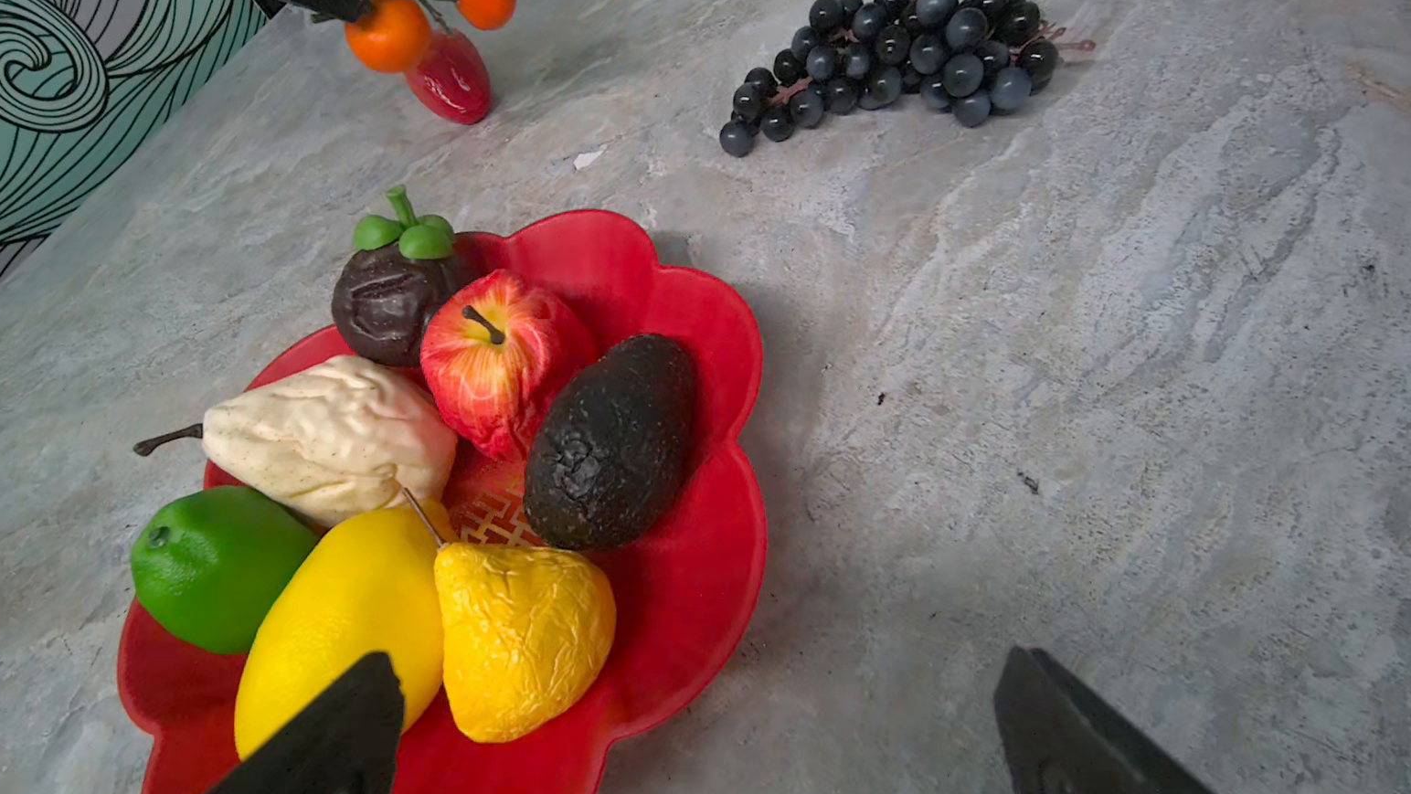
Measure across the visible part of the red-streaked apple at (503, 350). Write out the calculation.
Real span ≈ 6.2 cm
Edge pixels: (450, 426), (547, 290)
Apparent span = √((547 - 450)² + (426 - 290)²) = 167 px
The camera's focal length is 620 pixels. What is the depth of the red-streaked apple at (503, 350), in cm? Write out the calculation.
Depth = focal length × real span / apparent span = 620 × 6.2 / 167 = 23.0 cm
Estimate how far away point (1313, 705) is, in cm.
16.7
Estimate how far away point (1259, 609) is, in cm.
18.2
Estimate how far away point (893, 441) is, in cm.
24.1
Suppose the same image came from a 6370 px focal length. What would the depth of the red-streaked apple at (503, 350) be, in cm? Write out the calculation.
Depth = focal length × real span / apparent span = 6370 × 6.2 / 167 = 236.5 cm
